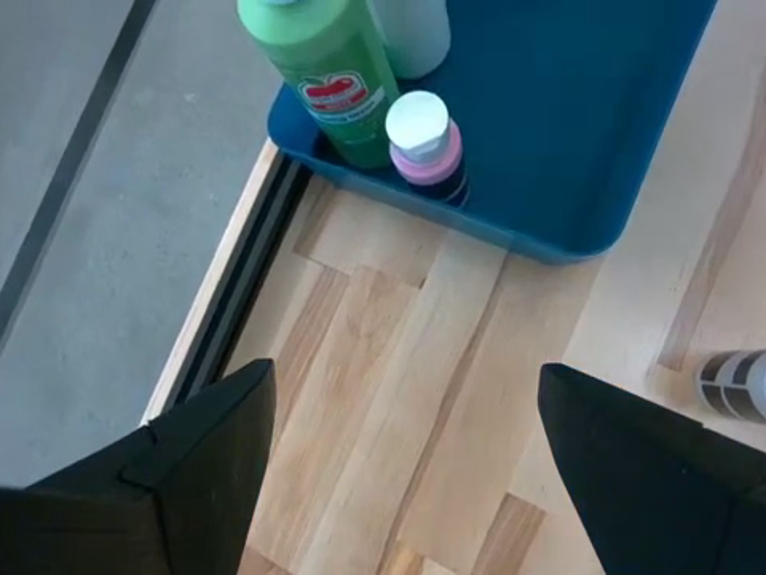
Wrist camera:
To reach the small pink bottle at (426, 149), the hand has to go right.
Lining my fingers up with the green bottle at (316, 37) takes a sideways move of 28 millimeters left.
Along the gripper's pointing direction, the green bottle at (316, 37) lies ahead of the fingertips by 123 millimeters.
